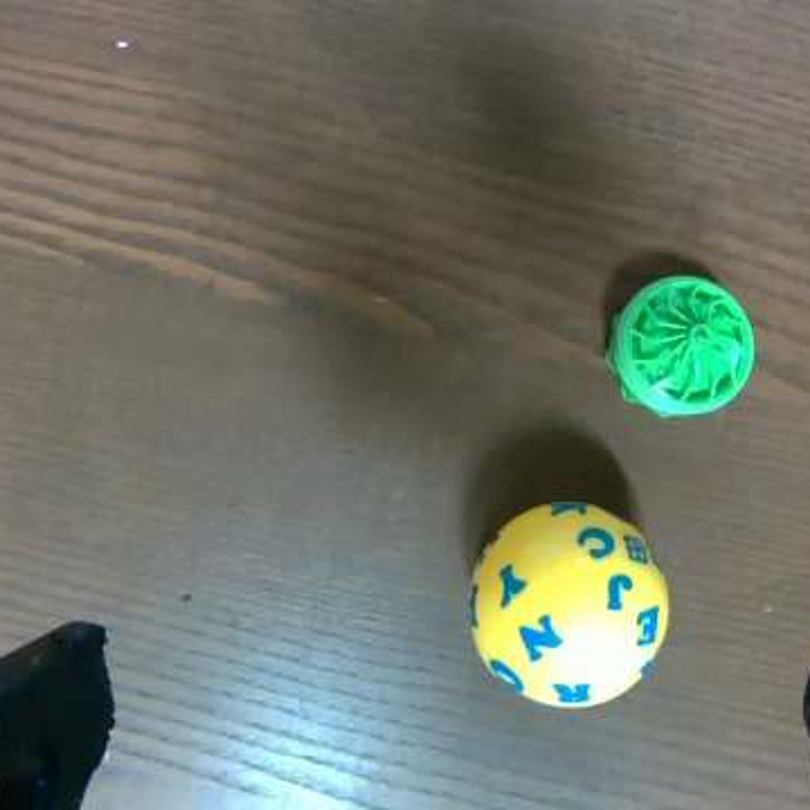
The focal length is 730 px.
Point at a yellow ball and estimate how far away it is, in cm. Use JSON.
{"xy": [570, 586], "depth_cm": 21.9}
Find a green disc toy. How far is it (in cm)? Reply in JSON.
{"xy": [680, 352], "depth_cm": 26.4}
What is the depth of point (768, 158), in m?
0.31
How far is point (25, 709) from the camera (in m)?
0.08
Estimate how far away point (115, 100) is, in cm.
29.3
